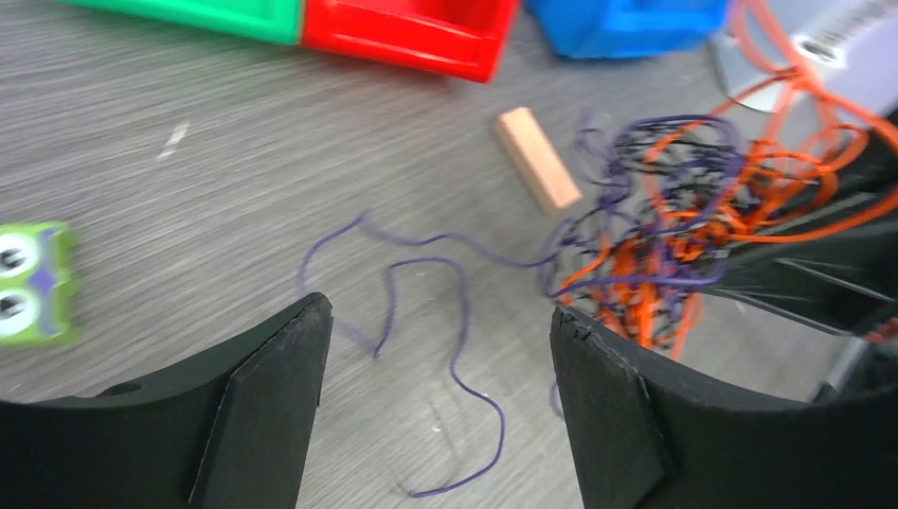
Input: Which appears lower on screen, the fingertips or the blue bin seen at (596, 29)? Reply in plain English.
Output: The fingertips are lower in the image.
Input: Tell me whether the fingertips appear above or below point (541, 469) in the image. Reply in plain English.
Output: In the image, the fingertips are above point (541, 469).
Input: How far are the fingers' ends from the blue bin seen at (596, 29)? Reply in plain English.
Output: The Euclidean distance from the gripper fingertips to the blue bin is 26.9 cm.
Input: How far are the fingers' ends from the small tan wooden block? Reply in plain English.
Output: The Euclidean distance from the gripper fingertips to the small tan wooden block is 18.7 cm.
